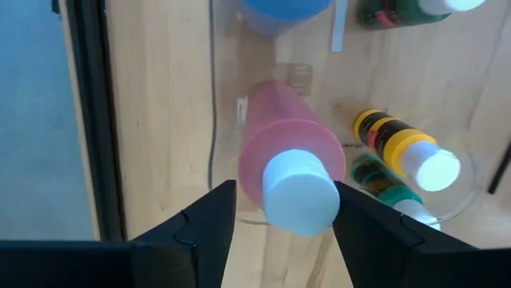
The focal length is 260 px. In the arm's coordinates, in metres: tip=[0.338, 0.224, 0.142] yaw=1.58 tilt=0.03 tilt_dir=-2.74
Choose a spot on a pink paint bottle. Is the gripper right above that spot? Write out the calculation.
Pink paint bottle: at (291, 163)
Going straight down, the gripper lands at: (281, 191)
Gap right in the image ~ 0.002 m
Gap up in the image ~ 0.018 m
Image right, in the arm's axes = (cos(yaw), sin(yaw)) = (cos(1.58), sin(1.58)) = (-0.009, 1.000)
Image up, in the arm's axes = (-sin(yaw), cos(yaw)) = (-1.000, -0.009)
Move = gap right * image right + gap up * image up = 0.002 * (-0.009, 1.000) + 0.018 * (-1.000, -0.009) = (-0.018, 0.002) m
Goal = tip + move = (0.338, 0.224) + (-0.018, 0.002) = (0.320, 0.226) m
Length of the move = sqrt((-0.018)**2 + 0.002**2) = 0.018 m
Lined up (within 0.02 m)? 0.018 < 0.02, so yes
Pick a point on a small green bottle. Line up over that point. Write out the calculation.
Small green bottle: at (384, 14)
Going straight down, the gripper lands at: (281, 191)
Gap right in the image ~ 0.076 m
Gap up in the image ~ 0.082 m
Image right, in the arm's axes = (cos(yaw), sin(yaw)) = (cos(1.58), sin(1.58)) = (-0.009, 1.000)
Image up, in the arm's axes = (-sin(yaw), cos(yaw)) = (-1.000, -0.009)
Move = gap right * image right + gap up * image up = 0.076 * (-0.009, 1.000) + 0.082 * (-1.000, -0.009) = (-0.083, 0.075) m
Goal = tip + move = (0.338, 0.224) + (-0.083, 0.075) = (0.255, 0.299) m
Length of the move = sqrt((-0.083)**2 + 0.075**2) = 0.112 m
Lined up to begin with (within 0.02 m)? 0.112 >= 0.02, so no
